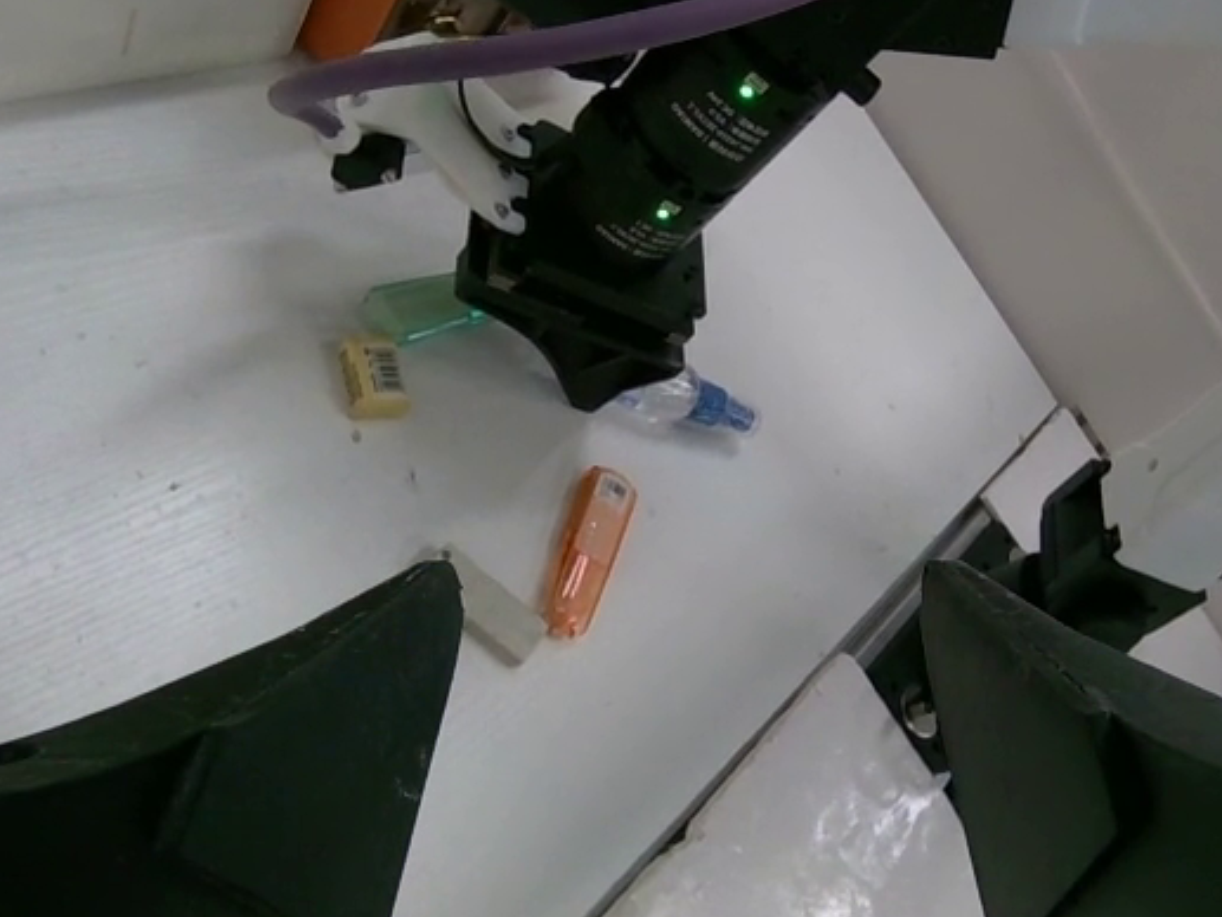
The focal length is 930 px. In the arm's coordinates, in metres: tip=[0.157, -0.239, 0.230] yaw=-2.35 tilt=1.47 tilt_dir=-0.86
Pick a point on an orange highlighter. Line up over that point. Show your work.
Orange highlighter: at (606, 495)
Spot straight below the gripper: (290, 819)
Gap right in the picture ≈ 0.101 m
Gap up in the picture ≈ 0.152 m
Picture right, in the arm's axes = (cos(yaw), sin(yaw)) = (cos(-2.35), sin(-2.35)) = (-0.703, -0.711)
Picture up, in the arm's axes = (-sin(yaw), cos(yaw)) = (0.711, -0.703)
Move = gap right × picture right + gap up × picture up = 0.101 × (-0.703, -0.711) + 0.152 × (0.711, -0.703) = (0.037, -0.179) m
New position = tip + move = (0.157, -0.239) + (0.037, -0.179) = (0.194, -0.418) m
Length of the move = √(0.037² + (-0.179)²) = 0.183 m
Lined up to begin with (within 0.02 m)? 0.183 ≥ 0.02, so no
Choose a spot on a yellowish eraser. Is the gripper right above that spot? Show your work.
Yellowish eraser: at (369, 358)
Spot straight below the gripper: (290, 819)
Gap right in the picture ≈ -0.014 m (measured parallel to the ground, though from here the point appears right of the landing spot)
Gap up in the picture ≈ 0.176 m
Picture right, in the arm's axes = (cos(yaw), sin(yaw)) = (cos(-2.35), sin(-2.35)) = (-0.703, -0.711)
Picture up, in the arm's axes = (-sin(yaw), cos(yaw)) = (0.711, -0.703)
Move = gap right × picture right + gap up × picture up = -0.014 × (-0.703, -0.711) + 0.176 × (0.711, -0.703) = (0.135, -0.114) m
New position = tip + move = (0.157, -0.239) + (0.135, -0.114) = (0.292, -0.353) m
Length of the move = √(0.135² + (-0.114)²) = 0.177 m
Lined up (within 0.02 m)? 0.177 ≥ 0.02, so no
